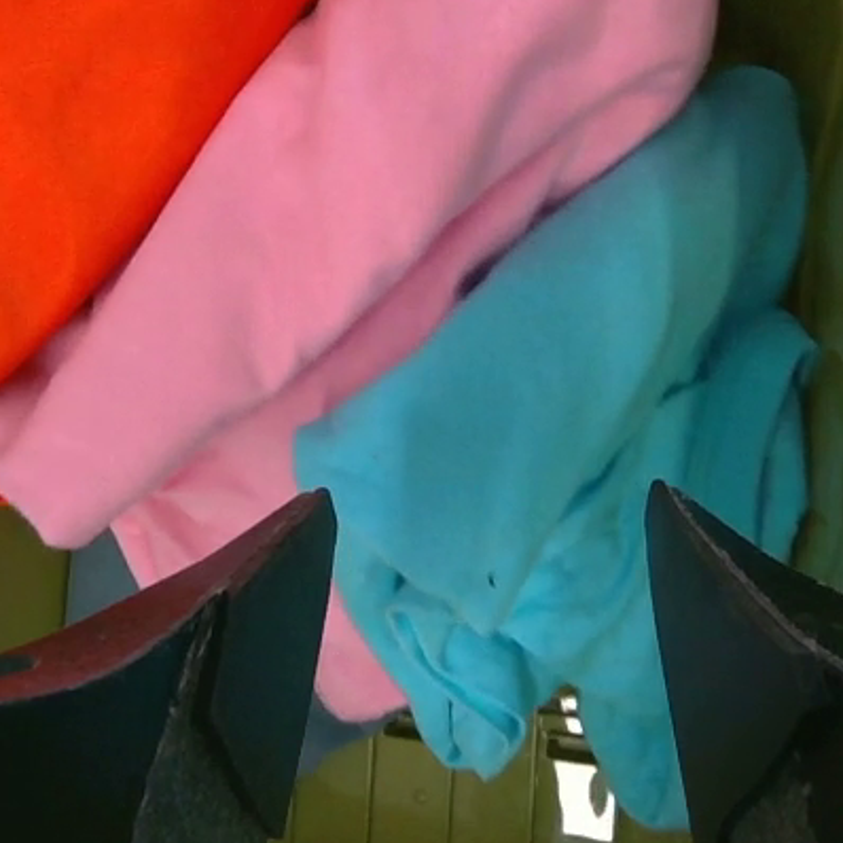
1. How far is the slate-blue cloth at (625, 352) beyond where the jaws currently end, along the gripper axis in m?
The slate-blue cloth at (625, 352) is 0.060 m ahead.
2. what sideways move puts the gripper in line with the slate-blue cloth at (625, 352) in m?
Should be 0.034 m to the right.
